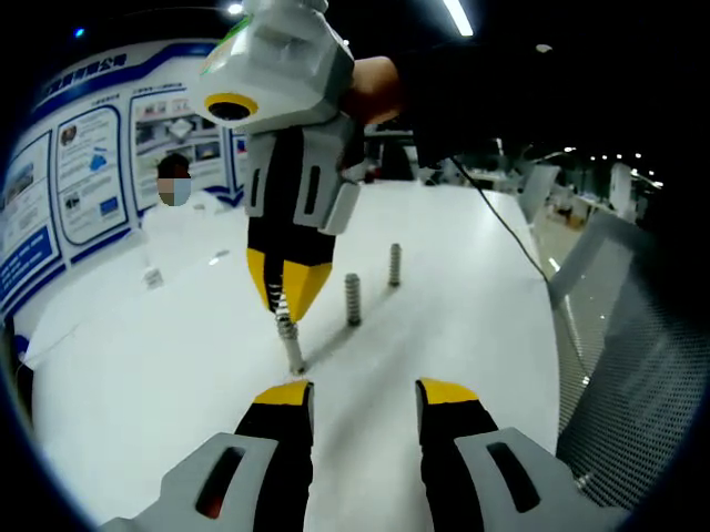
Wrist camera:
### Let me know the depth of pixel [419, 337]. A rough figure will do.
Roughly 226 millimetres

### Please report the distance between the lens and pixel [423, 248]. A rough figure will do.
Roughly 438 millimetres

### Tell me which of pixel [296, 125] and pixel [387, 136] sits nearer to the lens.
Pixel [296, 125]

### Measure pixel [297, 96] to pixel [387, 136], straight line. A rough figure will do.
Roughly 2645 millimetres

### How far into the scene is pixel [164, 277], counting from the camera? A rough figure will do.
Roughly 357 millimetres

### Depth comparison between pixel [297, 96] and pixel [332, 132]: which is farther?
Pixel [332, 132]

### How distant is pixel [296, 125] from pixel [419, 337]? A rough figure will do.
Roughly 212 millimetres

